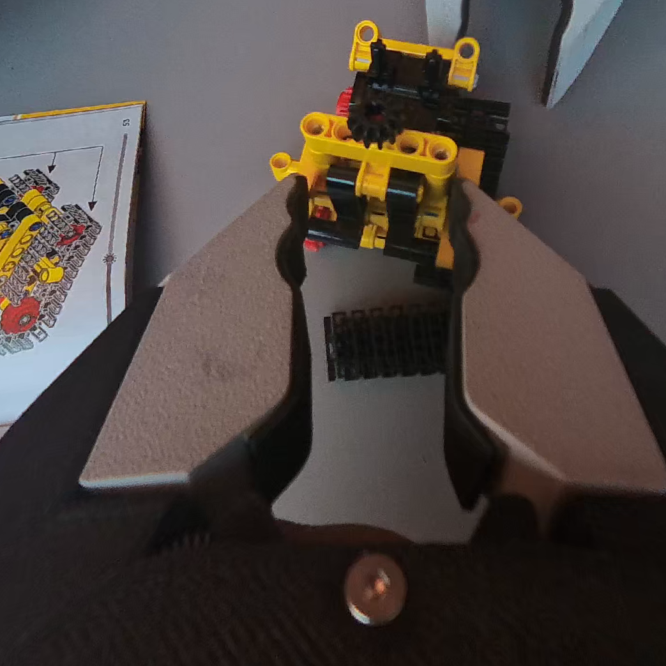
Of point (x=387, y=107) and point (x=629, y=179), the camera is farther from point (x=629, y=179).
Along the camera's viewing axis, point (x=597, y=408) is 7.2 centimetres out.
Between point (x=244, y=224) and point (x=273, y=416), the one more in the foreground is point (x=273, y=416).
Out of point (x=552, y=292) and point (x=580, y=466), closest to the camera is point (x=580, y=466).
